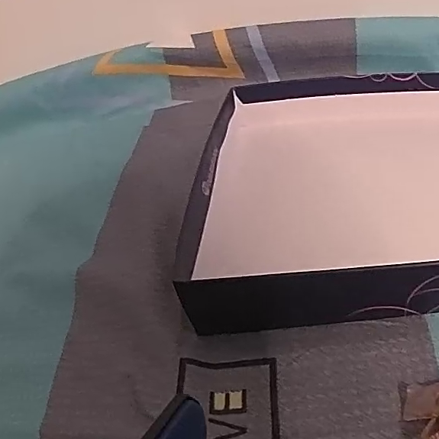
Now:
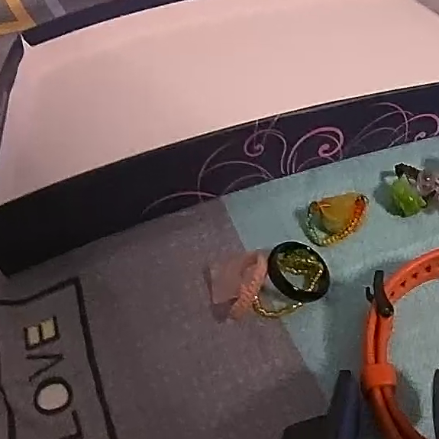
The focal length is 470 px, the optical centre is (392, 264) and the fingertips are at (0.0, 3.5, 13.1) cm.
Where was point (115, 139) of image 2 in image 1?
[326, 229]
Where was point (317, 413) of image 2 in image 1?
out of view
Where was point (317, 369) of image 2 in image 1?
out of view
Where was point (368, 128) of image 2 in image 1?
out of view
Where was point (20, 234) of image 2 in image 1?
[224, 305]
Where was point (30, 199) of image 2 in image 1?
[248, 285]
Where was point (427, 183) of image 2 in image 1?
out of view
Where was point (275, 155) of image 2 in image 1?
out of view
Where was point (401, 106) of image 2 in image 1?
out of view
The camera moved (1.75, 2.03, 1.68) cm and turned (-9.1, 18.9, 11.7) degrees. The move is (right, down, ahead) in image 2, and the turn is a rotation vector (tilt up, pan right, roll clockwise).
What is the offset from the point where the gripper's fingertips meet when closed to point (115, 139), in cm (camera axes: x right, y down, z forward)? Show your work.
In image 1: (326, 229)
Lens distortion: too large to triangulate
Depth ≈ 18.6 cm
Right of the camera ≈ -12.9 cm
Down from the camera ≈ -5.8 cm
From the fingertips = (right, down, depth) - fingertips = (-12.9, -5.8, 18.6) - (0.0, 3.5, 13.1) = (-12.9, -9.3, 5.5) cm
Between the fingers? no
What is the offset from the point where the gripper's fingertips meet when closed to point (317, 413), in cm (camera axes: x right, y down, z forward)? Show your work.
In image 1: out of view, so can't triangulate
Depth ≈ 12.9 cm
Right of the camera ≈ -2.2 cm
Down from the camera ≈ 4.3 cm
From the fingertips = (right, down, depth) - fingertips = (-2.2, 4.3, 12.9) - (0.0, 3.5, 13.1) = (-2.2, 0.8, -0.2) cm
Between the fingers? maybe
